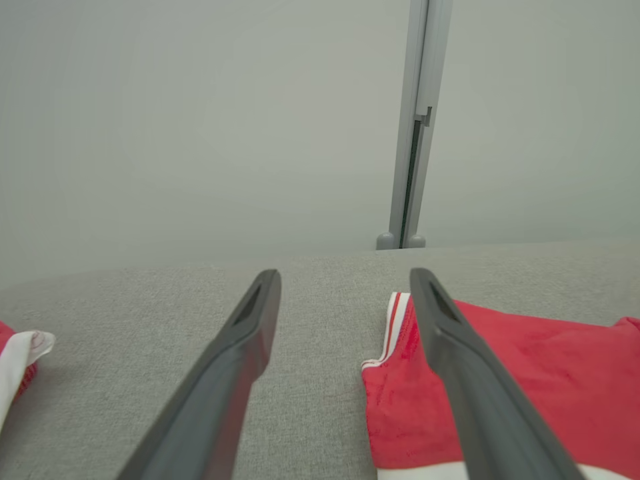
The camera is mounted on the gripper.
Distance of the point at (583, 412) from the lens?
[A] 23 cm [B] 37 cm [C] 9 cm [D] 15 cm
D
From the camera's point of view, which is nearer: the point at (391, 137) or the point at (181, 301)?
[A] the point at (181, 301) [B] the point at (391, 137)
A
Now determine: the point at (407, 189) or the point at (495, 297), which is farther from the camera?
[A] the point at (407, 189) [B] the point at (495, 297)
A
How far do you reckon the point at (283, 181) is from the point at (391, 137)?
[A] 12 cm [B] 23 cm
B
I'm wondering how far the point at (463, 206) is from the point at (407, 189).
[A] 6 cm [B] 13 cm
B
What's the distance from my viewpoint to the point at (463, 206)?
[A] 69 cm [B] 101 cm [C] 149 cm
A
